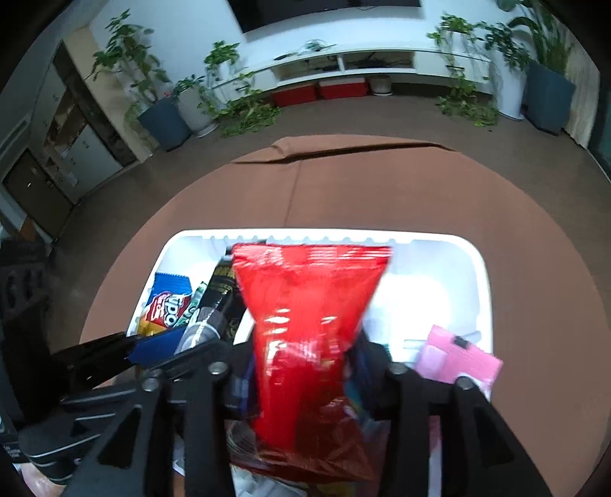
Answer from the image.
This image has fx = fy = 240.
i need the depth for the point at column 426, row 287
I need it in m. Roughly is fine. 0.15 m.
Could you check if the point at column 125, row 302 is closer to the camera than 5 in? Nope.
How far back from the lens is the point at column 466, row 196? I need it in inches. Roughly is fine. 7 in.
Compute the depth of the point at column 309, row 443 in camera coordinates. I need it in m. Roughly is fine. 0.08 m.
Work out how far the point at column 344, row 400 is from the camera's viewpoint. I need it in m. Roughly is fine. 0.08 m.
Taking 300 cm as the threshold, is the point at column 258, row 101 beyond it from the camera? Nope.
